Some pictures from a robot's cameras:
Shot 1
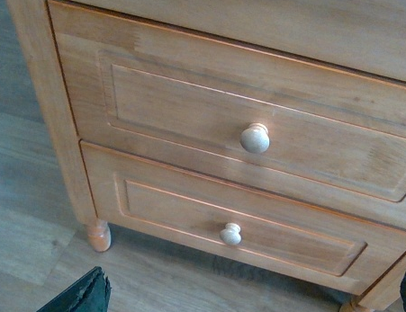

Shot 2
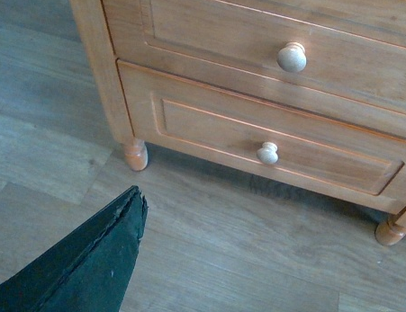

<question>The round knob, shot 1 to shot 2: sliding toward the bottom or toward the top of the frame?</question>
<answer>Toward the top</answer>
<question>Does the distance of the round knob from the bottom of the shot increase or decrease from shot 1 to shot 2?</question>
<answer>Increase</answer>
